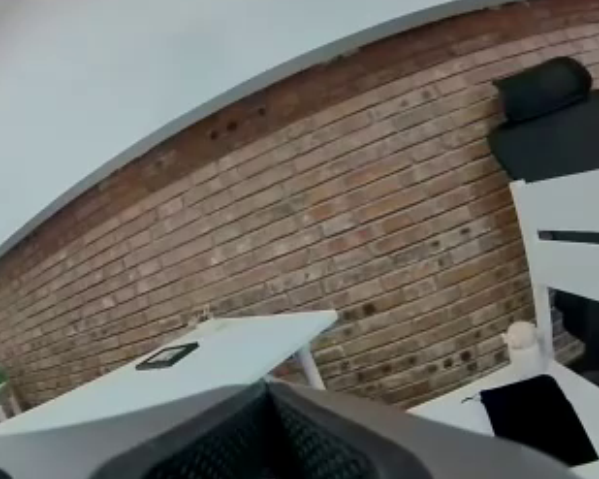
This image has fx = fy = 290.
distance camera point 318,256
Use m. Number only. 0.939
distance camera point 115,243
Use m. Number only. 1.042
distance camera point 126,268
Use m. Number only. 1.041
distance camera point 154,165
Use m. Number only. 0.999
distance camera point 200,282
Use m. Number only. 1.000
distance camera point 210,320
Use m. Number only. 0.804
